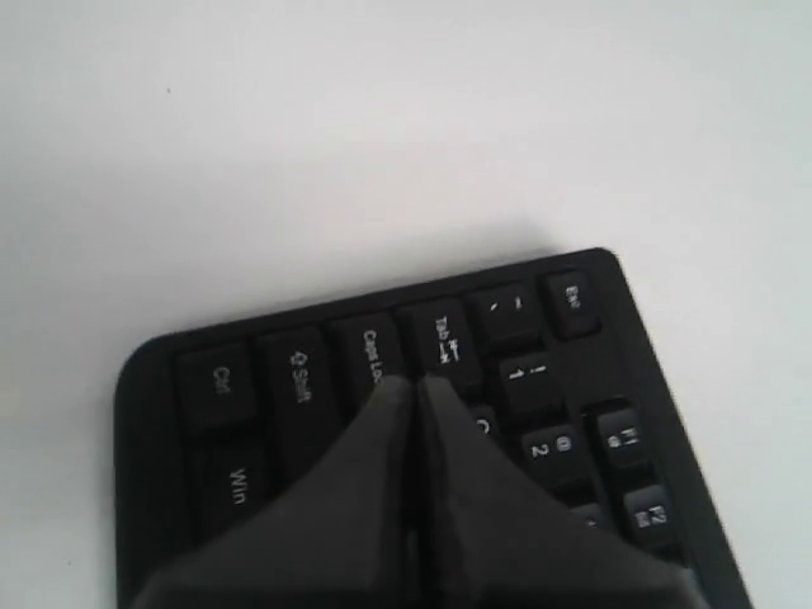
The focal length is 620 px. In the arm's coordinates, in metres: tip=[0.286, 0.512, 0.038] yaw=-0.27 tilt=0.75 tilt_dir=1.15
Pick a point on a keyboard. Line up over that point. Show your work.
Keyboard: at (298, 368)
Spot straight below the gripper: (379, 476)
Error right in the image: about -0.023 m
Error up in the image: about 0.024 m
Image right, in the arm's axes = (cos(yaw), sin(yaw)) = (cos(-0.27), sin(-0.27)) = (0.964, -0.267)
Image up, in the arm's axes = (-sin(yaw), cos(yaw)) = (0.267, 0.964)
Move = error right * image right + error up * image up = -0.023 * (0.964, -0.267) + 0.024 * (0.267, 0.964) = (-0.016, 0.029) m
Goal = tip + move = (0.286, 0.512) + (-0.016, 0.029) = (0.270, 0.541) m
Distance to move = sqrt((-0.016)^2 + 0.029^2) = 0.033 m
Already lined up (within 0.02 m)? 0.033 >= 0.02, so no
